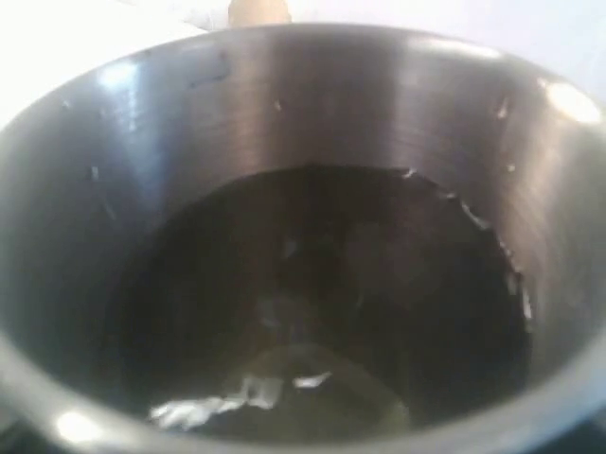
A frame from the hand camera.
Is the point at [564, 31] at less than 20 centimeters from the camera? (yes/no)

No

